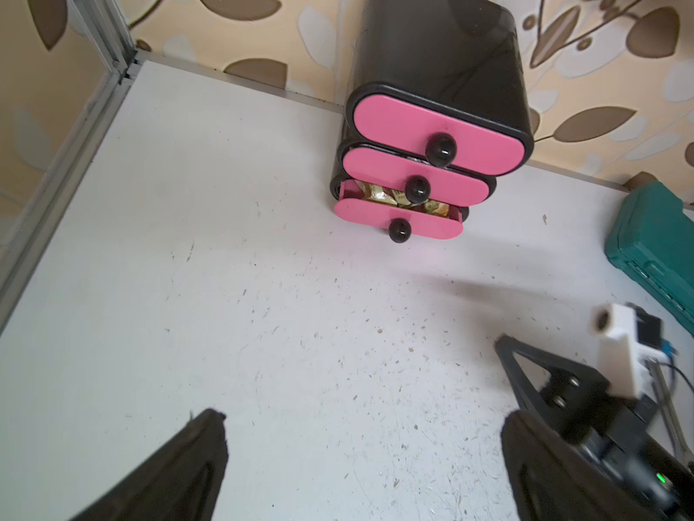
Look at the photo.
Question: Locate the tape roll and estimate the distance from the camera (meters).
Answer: I can't see the tape roll here.

